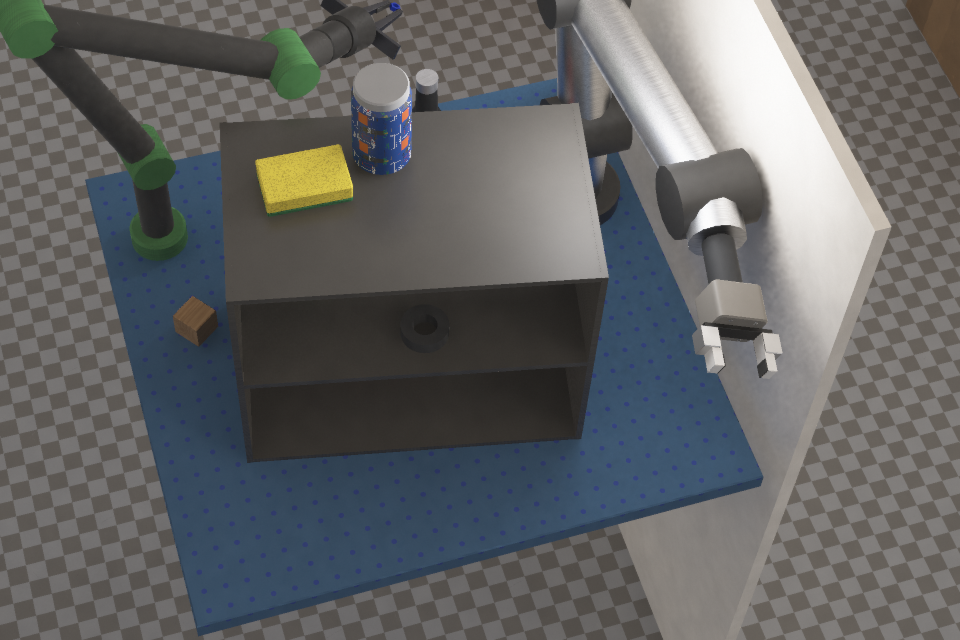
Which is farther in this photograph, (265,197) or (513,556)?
(513,556)

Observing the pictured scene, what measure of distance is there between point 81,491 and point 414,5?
53.99 inches

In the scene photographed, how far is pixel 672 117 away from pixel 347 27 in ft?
1.440

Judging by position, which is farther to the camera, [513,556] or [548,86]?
[513,556]

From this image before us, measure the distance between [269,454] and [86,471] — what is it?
3.555 feet

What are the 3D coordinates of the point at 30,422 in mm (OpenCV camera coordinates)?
(-850, 194, 3515)

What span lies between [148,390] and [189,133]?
1.469m

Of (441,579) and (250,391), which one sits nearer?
(250,391)

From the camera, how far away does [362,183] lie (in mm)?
2268

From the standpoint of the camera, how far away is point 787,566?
3.410 meters

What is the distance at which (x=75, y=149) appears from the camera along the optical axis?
388.0cm

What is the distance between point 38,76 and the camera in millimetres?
3985

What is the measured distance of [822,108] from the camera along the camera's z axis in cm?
213.0

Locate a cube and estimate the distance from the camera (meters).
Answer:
[195,321], 2.554 meters

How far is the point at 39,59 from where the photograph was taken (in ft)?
7.383

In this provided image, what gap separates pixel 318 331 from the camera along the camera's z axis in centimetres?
237.0

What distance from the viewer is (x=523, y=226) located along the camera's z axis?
224.1 centimetres

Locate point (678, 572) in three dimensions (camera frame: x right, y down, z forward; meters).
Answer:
(0.333, 0.424, 3.122)
